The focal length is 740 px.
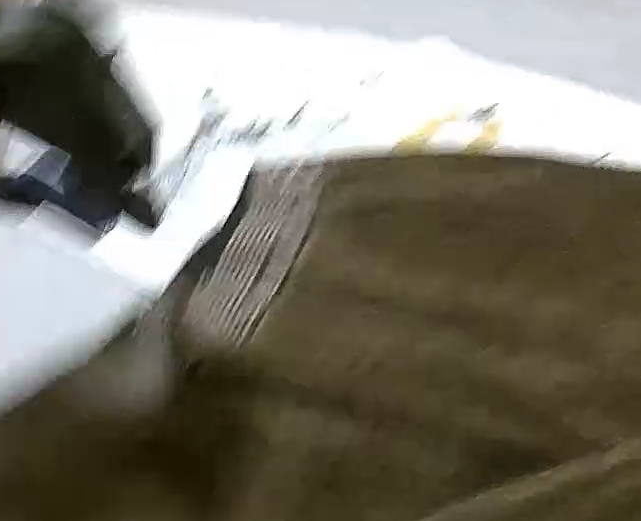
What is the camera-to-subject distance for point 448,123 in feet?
1.690

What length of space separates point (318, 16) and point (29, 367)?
1.541 ft

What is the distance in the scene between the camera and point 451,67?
0.583m

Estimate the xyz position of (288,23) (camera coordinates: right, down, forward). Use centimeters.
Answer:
(-2.9, -23.7, 72.1)

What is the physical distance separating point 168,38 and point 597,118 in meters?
0.455

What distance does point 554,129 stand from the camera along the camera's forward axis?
1.609ft

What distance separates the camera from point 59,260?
1.568ft

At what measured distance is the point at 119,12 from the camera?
884mm

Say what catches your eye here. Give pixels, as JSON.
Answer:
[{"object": "pants", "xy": [546, 371]}]

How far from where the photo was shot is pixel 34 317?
1.429ft

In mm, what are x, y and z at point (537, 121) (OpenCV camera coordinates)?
(149, -101, 503)

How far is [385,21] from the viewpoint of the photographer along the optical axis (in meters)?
0.686

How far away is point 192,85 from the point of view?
2.131ft
